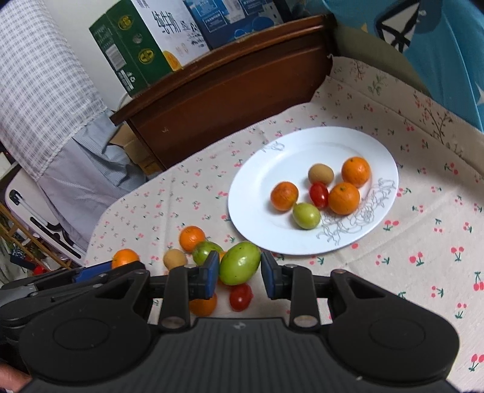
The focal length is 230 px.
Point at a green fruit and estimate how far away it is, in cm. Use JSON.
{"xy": [306, 215], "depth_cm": 20.3}
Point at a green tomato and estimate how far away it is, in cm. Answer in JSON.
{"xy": [240, 263], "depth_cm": 14.6}
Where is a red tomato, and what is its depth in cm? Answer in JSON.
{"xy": [319, 195], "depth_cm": 21.6}
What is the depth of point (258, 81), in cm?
38.1
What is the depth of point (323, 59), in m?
0.34
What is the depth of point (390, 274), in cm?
14.7
